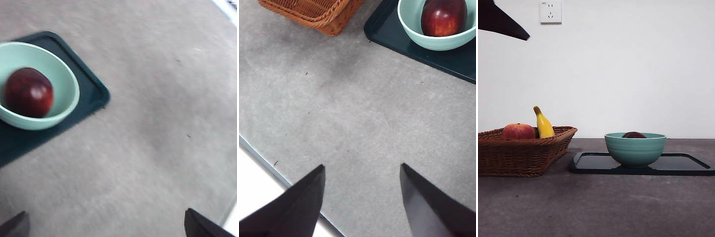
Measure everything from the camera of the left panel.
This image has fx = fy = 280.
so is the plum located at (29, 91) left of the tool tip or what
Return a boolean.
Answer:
true
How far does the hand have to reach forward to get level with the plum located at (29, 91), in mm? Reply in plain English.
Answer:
To be level with the plum located at (29, 91), the gripper must still advance 241 millimetres.
